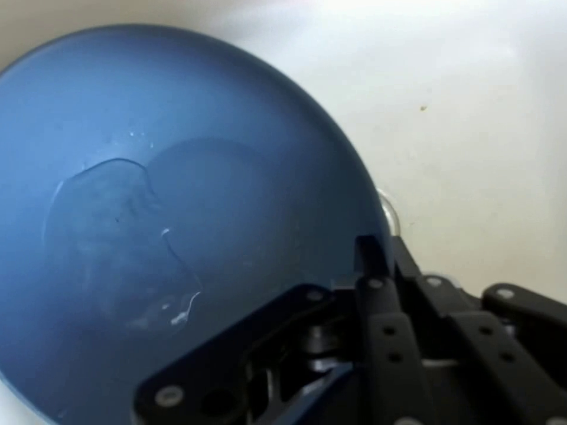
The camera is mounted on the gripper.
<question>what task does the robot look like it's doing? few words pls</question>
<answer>Holding or moving a wet bowl</answer>
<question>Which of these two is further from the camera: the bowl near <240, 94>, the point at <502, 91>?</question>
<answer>The point at <502, 91></answer>
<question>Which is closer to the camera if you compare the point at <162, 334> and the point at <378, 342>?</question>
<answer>The point at <378, 342></answer>
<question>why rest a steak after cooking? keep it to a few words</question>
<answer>So it keeps its juices</answer>
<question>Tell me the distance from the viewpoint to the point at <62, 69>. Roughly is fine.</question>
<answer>Roughly 16 cm</answer>
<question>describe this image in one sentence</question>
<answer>A black gripper is at the rim of a blue bowl with a little clear liquid in it, over a whitish surface.</answer>
